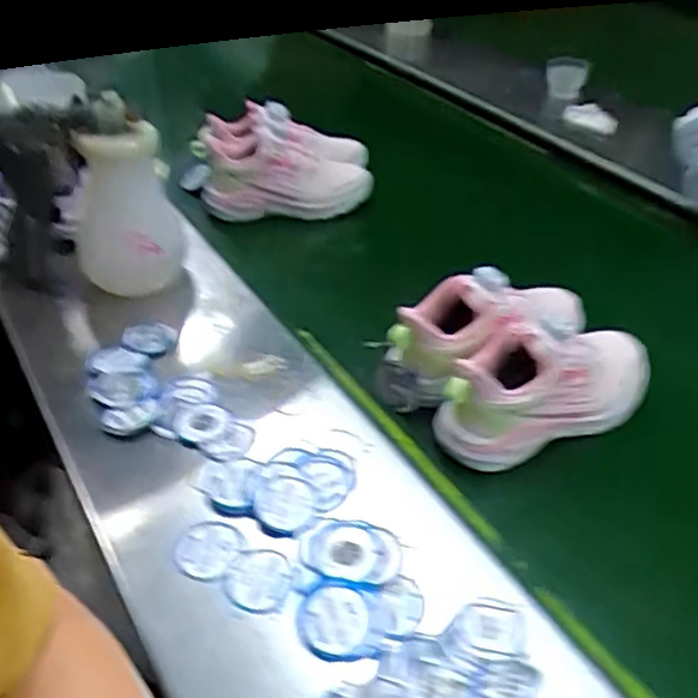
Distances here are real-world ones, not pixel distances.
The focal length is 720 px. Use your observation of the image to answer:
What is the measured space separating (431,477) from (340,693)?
0.19m

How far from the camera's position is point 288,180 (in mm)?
853

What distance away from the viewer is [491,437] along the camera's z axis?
595mm

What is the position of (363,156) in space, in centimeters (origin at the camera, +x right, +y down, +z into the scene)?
(1.9, -24.9, 93.4)

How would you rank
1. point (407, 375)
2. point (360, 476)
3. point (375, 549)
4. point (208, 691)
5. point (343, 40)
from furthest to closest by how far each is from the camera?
point (343, 40)
point (407, 375)
point (360, 476)
point (375, 549)
point (208, 691)

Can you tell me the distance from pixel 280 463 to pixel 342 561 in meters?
0.10

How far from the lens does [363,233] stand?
85.5cm

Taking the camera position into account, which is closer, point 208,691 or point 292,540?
point 208,691

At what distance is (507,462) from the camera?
0.61 metres

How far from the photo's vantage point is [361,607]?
1.588ft

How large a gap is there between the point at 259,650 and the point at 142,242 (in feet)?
1.34

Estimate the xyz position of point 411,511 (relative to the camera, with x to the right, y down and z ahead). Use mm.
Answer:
(48, 124, 552)

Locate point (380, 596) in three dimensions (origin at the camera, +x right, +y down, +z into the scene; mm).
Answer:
(22, 168, 490)

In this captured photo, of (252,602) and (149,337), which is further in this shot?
(149,337)

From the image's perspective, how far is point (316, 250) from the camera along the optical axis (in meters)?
0.87

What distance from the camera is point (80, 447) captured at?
58.9 cm

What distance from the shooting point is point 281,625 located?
472mm

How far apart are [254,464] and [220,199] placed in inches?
16.60

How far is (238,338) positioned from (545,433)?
30.6cm

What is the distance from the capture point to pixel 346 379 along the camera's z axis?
0.69 m

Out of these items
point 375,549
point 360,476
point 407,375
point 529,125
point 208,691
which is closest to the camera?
point 208,691

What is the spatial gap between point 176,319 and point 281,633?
1.106ft

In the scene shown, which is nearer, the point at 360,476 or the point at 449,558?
the point at 449,558
